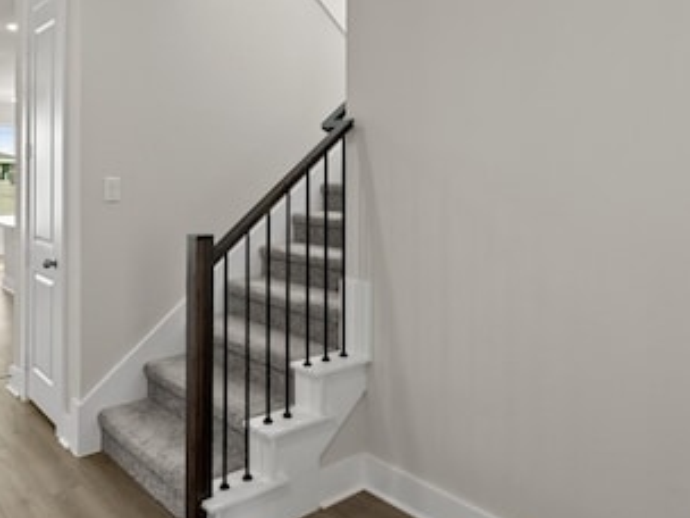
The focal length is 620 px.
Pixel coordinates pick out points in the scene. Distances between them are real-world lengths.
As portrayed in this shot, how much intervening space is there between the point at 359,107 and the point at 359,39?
304mm

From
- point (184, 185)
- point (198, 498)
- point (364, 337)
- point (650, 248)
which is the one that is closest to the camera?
point (650, 248)

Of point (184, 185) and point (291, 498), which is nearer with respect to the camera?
point (291, 498)

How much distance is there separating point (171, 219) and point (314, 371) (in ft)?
4.20

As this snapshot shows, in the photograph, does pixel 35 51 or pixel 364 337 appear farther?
pixel 35 51

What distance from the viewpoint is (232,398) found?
2.83 metres

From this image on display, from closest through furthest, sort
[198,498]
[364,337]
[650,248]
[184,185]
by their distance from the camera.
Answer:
[650,248]
[198,498]
[364,337]
[184,185]

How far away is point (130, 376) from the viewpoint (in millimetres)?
3212

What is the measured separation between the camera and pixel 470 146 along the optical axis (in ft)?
7.48

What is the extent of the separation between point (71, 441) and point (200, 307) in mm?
1395

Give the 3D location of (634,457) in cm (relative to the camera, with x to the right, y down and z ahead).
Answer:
(86, 58, 196)

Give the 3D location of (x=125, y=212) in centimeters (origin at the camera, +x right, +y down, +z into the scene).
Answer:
(-112, -25, 311)

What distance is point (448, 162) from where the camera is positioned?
2.36m

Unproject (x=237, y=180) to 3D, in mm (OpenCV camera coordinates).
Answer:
(-628, -463, 3517)

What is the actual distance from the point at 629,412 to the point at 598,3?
49.2 inches

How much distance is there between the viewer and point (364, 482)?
281 cm

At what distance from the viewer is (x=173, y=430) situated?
2906mm

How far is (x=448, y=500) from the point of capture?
2493 millimetres

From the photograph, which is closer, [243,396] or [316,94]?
[243,396]

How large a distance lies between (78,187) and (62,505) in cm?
139

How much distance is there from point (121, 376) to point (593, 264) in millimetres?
2329

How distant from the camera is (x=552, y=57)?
6.58 feet

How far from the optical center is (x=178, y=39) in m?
3.19
